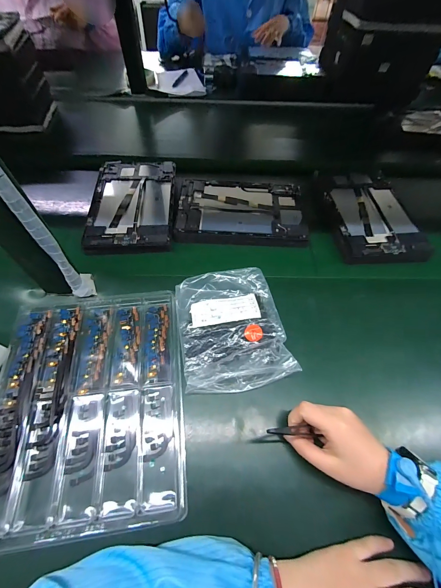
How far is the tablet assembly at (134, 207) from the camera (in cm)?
49.9
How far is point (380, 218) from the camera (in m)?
0.488
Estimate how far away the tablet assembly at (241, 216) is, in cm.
49.6
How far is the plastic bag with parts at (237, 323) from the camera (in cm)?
36.2
